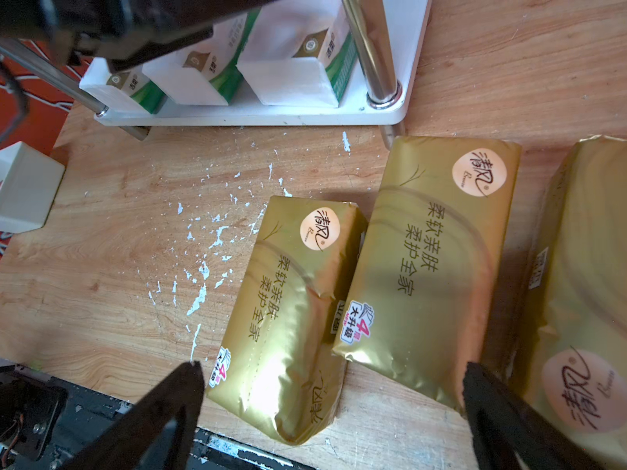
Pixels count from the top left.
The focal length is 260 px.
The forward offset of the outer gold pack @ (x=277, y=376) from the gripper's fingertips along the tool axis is 5 cm.
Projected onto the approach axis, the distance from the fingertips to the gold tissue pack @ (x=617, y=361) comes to 2 cm.
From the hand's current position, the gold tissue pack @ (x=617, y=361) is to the right.
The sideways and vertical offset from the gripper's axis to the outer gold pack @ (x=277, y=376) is 4 cm to the left and 7 cm down.
